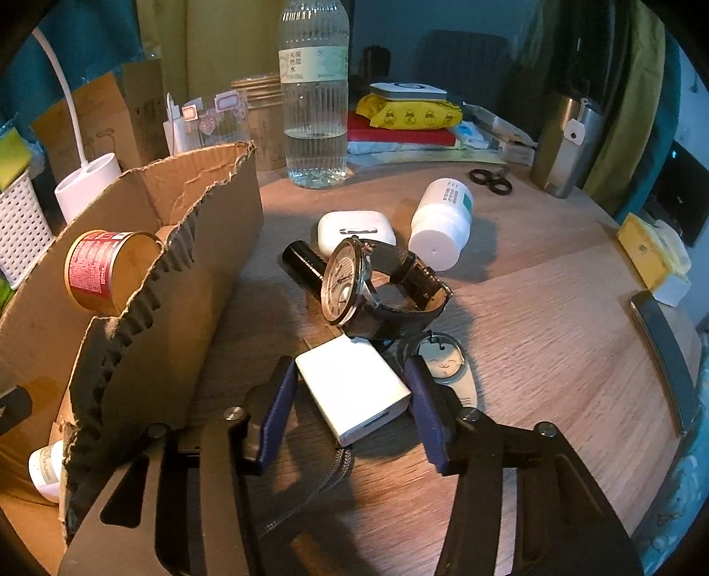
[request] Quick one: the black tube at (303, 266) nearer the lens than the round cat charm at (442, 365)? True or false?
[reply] false
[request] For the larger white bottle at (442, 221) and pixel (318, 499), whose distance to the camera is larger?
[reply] larger white bottle at (442, 221)
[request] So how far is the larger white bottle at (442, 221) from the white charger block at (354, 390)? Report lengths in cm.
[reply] 11.5
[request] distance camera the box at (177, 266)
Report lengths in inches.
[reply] 3.7
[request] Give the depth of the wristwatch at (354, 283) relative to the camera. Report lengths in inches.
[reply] 4.4
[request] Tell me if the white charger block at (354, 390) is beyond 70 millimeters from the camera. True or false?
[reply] true
